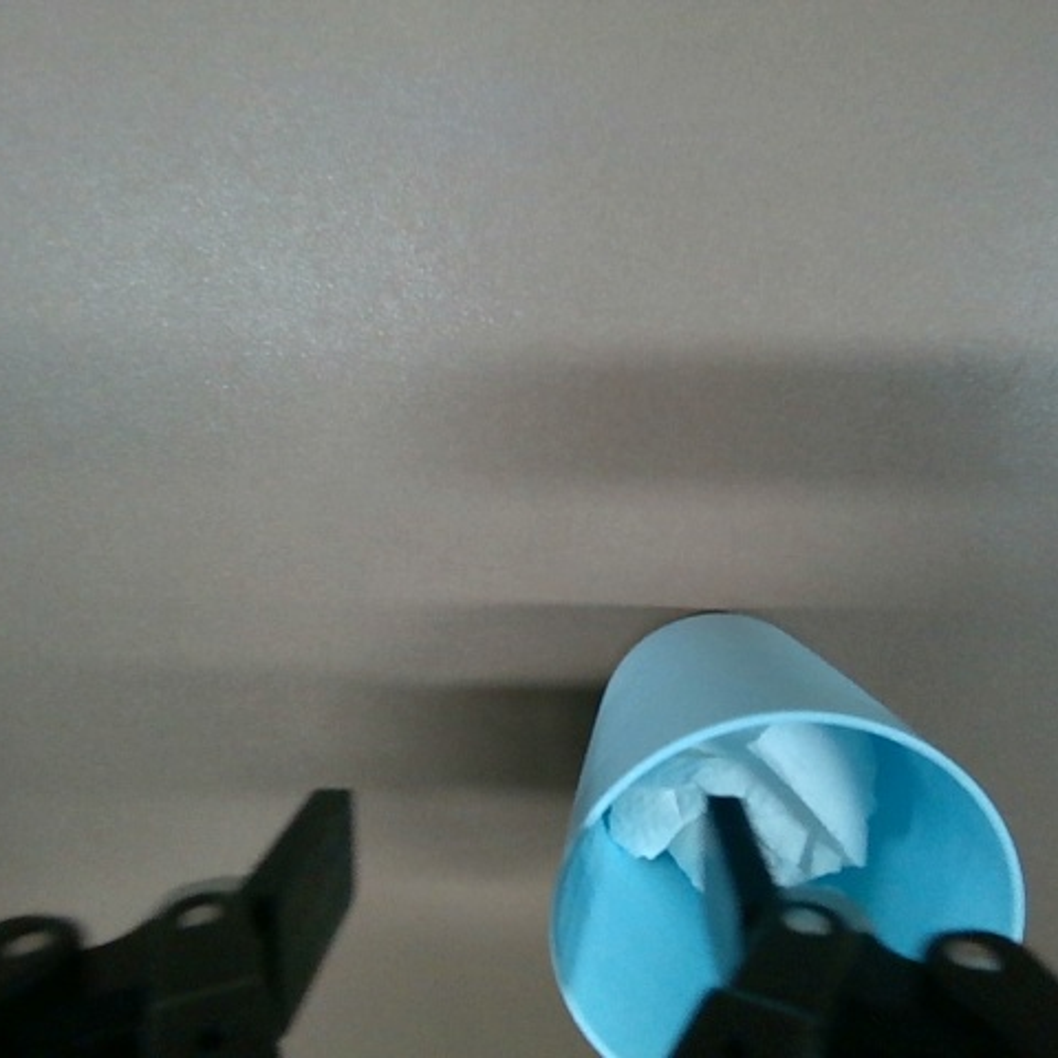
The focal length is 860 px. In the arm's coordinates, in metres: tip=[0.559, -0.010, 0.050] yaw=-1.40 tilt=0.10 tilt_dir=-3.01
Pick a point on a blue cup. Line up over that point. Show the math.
Blue cup: pixel (708, 677)
Where the gripper would land: (540, 743)
Offset right in the picture ≈ 0.035 m
Offset up in the picture ≈ 0.036 m
Picture right, in the arm's axes = (cos(yaw), sin(yaw)) = (cos(-1.40), sin(-1.40)) = (0.170, -0.985)
Picture up, in the arm's axes = (-sin(yaw), cos(yaw)) = (0.985, 0.170)
Move = offset right × picture right + offset up × picture up = 0.035 × (0.170, -0.985) + 0.036 × (0.985, 0.170) = (0.041, -0.028) m
Target = tip + move = (0.559, -0.010) + (0.041, -0.028) = (0.600, -0.038) m
Distance to move = √(0.041² + (-0.028)²) = 0.050 m
Lined up before moving (within 0.02 m)? 0.050 ≥ 0.02, so no
